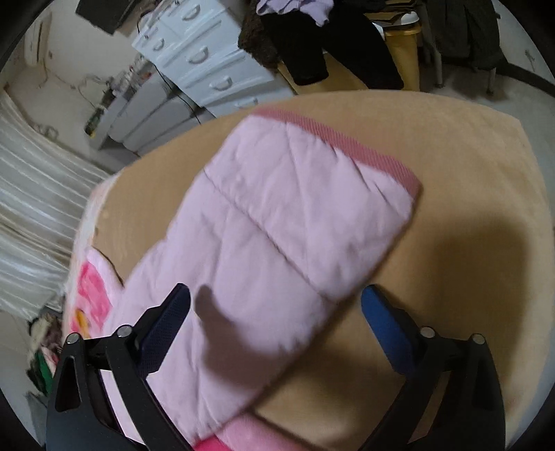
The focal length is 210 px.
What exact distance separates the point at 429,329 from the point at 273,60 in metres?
0.797

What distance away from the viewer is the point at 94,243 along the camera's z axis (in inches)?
15.72

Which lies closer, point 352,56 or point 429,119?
point 429,119

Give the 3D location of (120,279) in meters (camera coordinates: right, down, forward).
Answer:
(-0.194, 0.065, 0.209)

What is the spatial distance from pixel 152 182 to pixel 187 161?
0.269 ft

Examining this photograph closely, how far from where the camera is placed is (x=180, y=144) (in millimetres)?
242

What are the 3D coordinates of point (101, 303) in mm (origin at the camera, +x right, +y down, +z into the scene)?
(-266, 114, 227)

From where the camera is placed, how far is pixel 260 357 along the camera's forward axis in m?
0.091

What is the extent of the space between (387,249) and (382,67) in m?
0.687

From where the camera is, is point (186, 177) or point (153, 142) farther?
point (153, 142)

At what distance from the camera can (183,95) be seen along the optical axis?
0.970 metres

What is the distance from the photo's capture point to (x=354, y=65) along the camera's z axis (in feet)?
1.603

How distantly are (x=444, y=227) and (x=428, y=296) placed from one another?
0.033 metres

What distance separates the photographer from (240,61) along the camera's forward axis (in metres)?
0.696

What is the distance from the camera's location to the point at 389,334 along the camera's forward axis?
0.221 feet

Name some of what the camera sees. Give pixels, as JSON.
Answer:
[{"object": "rose cuff", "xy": [346, 139]}, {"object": "tan bedsheet", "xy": [468, 156]}]

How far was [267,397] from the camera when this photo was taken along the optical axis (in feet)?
0.284

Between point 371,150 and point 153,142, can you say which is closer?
point 371,150
